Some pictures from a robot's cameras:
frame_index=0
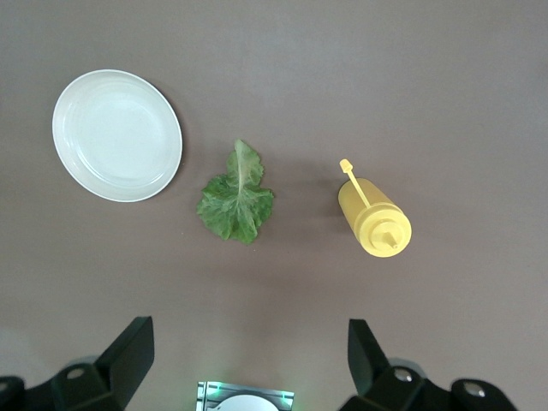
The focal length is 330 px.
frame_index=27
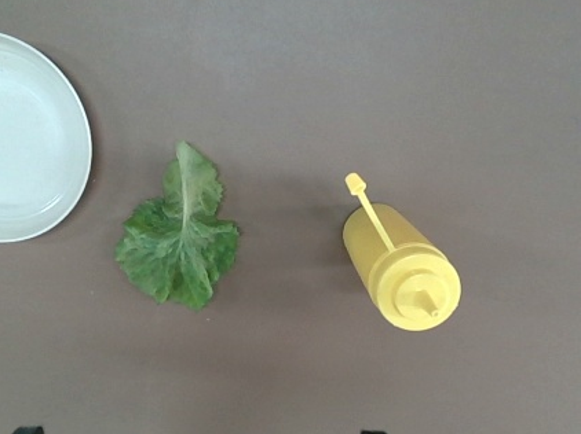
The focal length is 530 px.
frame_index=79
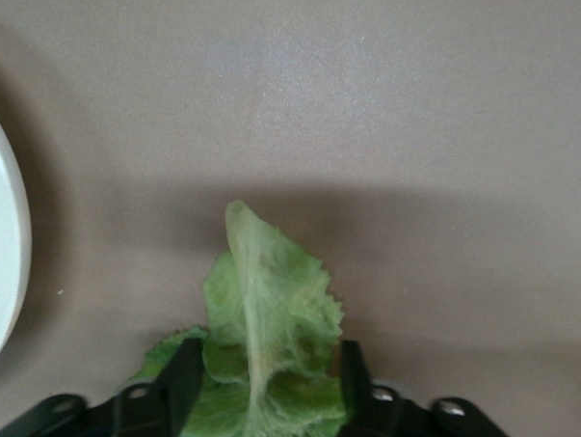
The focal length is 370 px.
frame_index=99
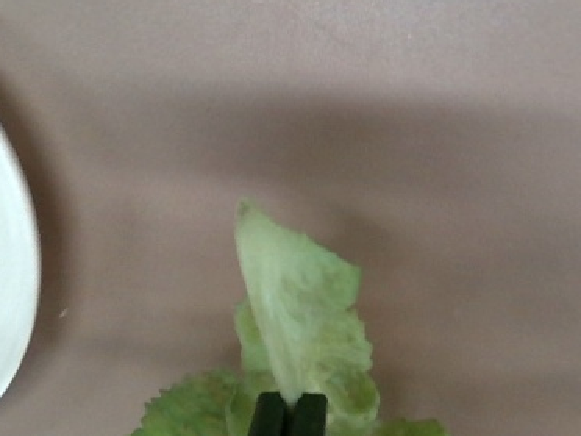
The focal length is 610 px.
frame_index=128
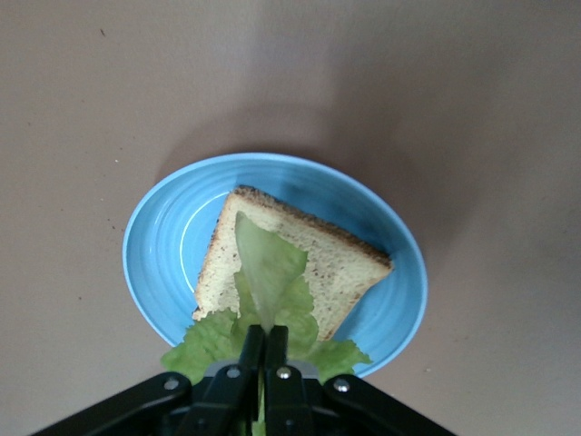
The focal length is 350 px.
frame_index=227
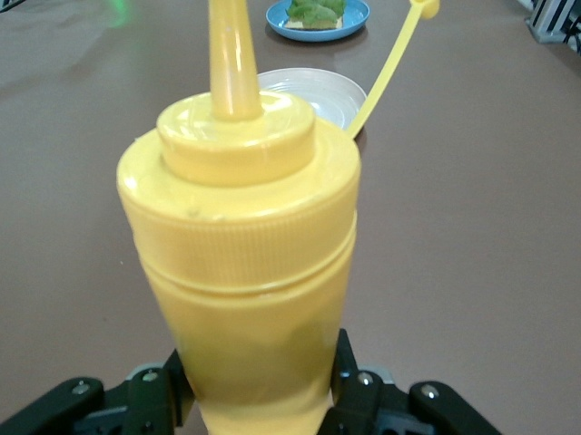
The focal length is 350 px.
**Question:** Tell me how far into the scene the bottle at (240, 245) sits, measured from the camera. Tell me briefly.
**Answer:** It's about 0.065 m away.

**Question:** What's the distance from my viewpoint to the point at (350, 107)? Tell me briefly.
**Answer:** About 0.470 m from the camera.

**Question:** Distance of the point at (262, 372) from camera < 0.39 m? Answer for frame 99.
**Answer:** Yes.

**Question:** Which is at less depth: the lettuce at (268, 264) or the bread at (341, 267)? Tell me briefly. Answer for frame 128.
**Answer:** The lettuce sits closer.

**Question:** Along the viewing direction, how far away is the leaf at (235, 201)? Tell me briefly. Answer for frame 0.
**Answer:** Around 0.531 m.

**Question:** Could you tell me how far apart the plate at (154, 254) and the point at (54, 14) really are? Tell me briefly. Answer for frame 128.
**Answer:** About 0.146 m, straight-line.

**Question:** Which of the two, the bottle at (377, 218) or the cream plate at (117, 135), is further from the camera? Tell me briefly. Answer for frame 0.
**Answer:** My answer is the cream plate.

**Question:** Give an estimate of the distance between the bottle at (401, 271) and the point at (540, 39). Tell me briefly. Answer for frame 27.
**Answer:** About 0.281 m, straight-line.

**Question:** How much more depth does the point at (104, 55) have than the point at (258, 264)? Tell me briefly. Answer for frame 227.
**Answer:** Approximately 0.581 m.

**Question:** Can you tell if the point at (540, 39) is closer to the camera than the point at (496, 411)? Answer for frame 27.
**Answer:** Yes.

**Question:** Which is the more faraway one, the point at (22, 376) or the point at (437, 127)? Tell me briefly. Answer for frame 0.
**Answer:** The point at (22, 376), it's more distant.

